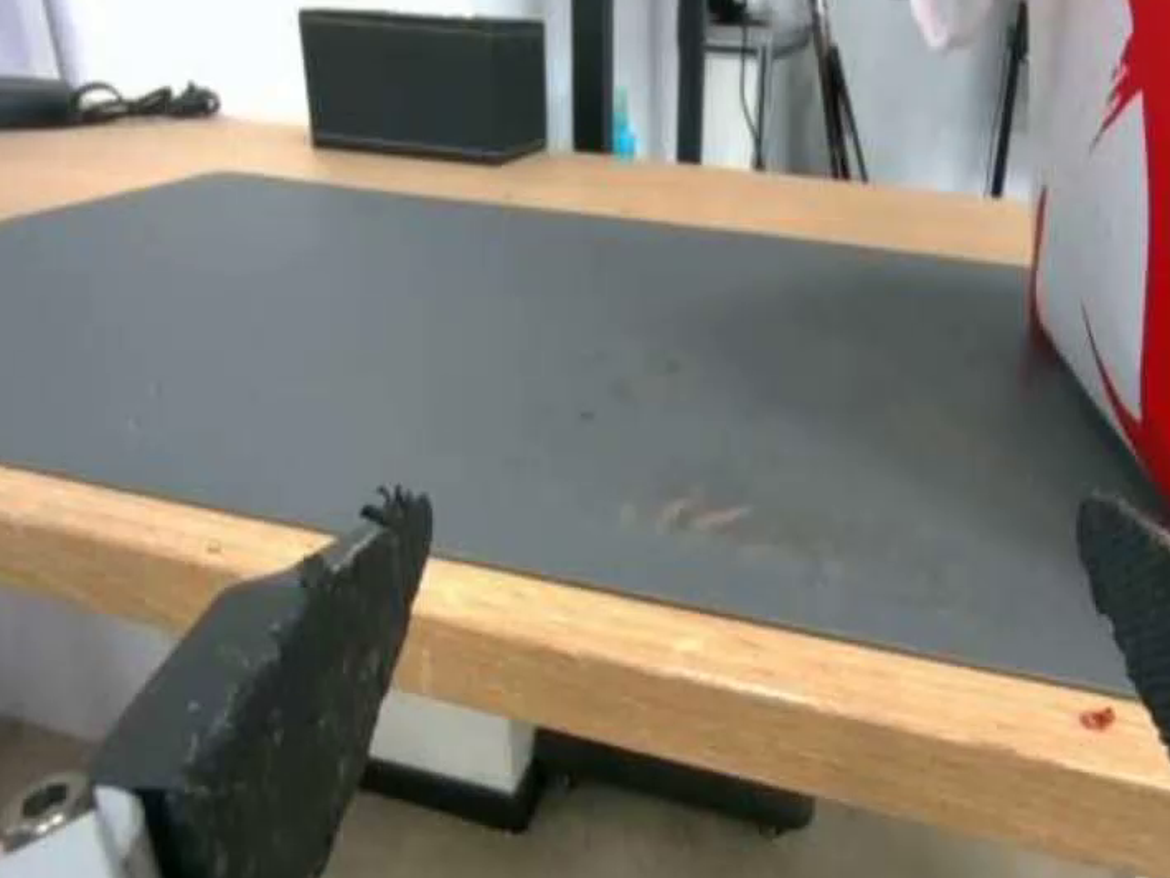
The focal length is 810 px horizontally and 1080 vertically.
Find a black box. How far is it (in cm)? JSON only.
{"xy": [400, 81], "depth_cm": 75.6}
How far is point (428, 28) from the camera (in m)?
0.736
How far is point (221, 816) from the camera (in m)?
0.076
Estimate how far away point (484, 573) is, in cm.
24.7
